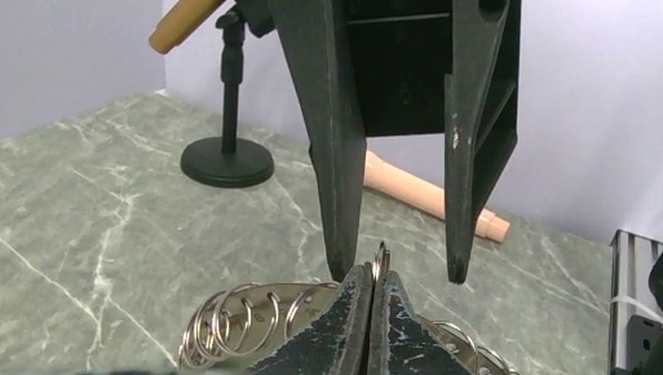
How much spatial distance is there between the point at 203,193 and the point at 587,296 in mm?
437

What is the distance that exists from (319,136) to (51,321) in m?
0.379

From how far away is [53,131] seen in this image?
2.404ft

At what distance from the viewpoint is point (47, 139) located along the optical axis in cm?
71.3

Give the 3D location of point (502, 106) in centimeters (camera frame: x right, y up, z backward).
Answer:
(5.9, 2.8, -18.8)

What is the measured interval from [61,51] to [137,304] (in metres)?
0.407

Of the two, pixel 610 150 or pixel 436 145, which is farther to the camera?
pixel 436 145

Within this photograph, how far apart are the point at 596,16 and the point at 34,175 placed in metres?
0.643

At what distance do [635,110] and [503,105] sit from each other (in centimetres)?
53.6

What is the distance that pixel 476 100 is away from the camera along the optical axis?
15.9 centimetres

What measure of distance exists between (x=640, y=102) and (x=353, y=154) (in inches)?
22.39

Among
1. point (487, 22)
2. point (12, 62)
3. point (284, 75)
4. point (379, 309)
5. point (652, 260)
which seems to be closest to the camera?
point (379, 309)

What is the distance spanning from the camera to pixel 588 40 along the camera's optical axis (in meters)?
0.621

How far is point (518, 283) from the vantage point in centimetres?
56.8

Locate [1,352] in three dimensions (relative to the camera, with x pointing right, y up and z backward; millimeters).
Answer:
(-236, -120, -426)

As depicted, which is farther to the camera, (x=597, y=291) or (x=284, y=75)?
(x=284, y=75)

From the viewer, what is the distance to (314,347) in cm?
9.0

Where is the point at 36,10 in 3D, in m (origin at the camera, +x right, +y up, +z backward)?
(-0.334, 0.201, -0.692)

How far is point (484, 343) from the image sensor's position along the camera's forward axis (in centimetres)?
48.4

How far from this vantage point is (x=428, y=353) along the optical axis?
0.282ft

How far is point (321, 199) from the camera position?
0.169m

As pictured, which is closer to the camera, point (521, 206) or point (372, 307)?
point (372, 307)

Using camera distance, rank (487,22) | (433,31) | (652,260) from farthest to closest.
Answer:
(652,260)
(433,31)
(487,22)
